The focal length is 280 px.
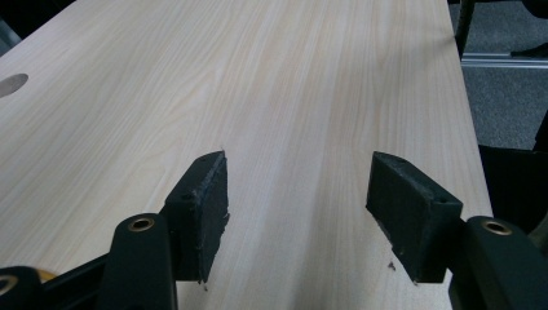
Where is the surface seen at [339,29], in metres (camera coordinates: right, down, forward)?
(0.073, -0.142, 0.314)

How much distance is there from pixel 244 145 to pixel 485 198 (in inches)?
6.76

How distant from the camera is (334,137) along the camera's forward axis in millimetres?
224

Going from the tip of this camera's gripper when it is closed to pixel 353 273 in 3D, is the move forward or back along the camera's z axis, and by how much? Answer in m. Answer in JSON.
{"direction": "forward", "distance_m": 0.049}

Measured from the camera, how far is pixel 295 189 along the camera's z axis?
201 mm

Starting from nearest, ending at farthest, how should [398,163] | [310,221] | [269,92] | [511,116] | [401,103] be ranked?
[398,163], [310,221], [401,103], [269,92], [511,116]

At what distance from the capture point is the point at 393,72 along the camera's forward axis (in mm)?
259

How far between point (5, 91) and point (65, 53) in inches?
3.31

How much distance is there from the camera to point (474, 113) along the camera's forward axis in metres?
1.01

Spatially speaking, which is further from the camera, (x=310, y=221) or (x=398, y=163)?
(x=310, y=221)

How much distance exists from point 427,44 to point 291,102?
0.493 feet

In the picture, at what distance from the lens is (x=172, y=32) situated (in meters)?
0.37

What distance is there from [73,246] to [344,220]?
7.61 inches

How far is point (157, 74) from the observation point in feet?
1.04

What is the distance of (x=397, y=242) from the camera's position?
0.281ft

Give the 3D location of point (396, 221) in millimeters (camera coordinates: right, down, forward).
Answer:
(37, 20, 86)

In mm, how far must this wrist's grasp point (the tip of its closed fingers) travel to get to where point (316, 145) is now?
112

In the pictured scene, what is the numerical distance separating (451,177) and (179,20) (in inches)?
15.01

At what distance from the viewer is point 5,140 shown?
0.943 ft

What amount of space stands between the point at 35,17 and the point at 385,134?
1761 mm

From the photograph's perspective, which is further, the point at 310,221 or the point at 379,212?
the point at 310,221

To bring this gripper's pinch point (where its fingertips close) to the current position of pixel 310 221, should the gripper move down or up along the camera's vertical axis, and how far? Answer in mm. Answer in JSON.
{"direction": "down", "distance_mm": 36}

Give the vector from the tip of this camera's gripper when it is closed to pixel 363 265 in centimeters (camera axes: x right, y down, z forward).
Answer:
(4.3, 5.7, 5.0)

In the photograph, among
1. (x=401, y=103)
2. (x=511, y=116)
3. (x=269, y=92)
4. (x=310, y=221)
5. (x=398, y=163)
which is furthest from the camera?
(x=511, y=116)

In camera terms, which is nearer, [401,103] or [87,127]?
[401,103]

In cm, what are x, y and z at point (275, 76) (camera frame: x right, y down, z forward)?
(0.2, -7.8, 28.1)

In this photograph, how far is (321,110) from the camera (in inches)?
9.60
